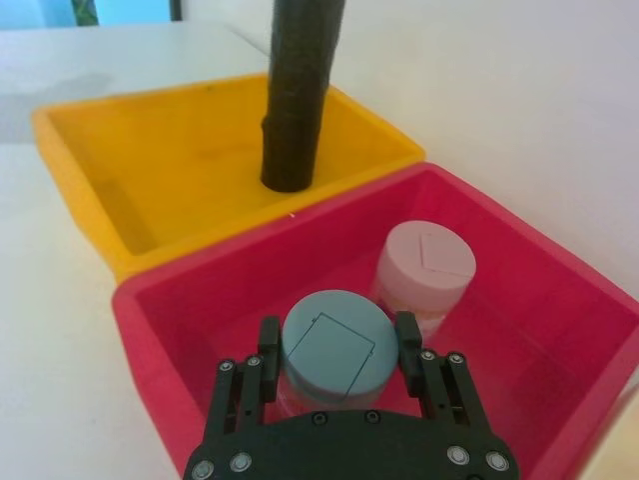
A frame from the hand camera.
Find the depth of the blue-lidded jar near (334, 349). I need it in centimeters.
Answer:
Around 16.1 cm.
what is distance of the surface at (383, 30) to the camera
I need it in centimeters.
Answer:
Around 41.8 cm.
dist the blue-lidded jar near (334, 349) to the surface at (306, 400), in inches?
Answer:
Around 1.0 in.
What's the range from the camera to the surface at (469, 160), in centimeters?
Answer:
Around 39.3 cm.
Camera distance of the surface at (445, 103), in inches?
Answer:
Around 15.4 in.
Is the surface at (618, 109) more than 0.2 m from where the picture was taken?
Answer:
Yep.
